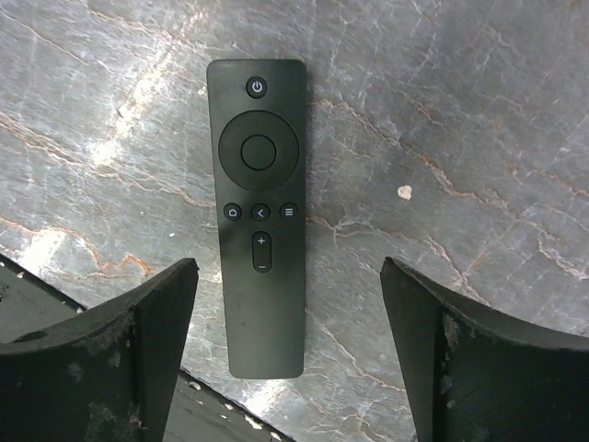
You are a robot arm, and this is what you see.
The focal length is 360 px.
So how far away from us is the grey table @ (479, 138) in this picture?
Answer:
About 16 cm
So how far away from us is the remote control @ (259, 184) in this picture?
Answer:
About 15 cm
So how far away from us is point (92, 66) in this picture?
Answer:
About 14 cm
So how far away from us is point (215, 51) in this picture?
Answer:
About 14 cm
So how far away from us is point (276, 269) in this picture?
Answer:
About 16 cm
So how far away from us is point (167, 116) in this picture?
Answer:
About 15 cm
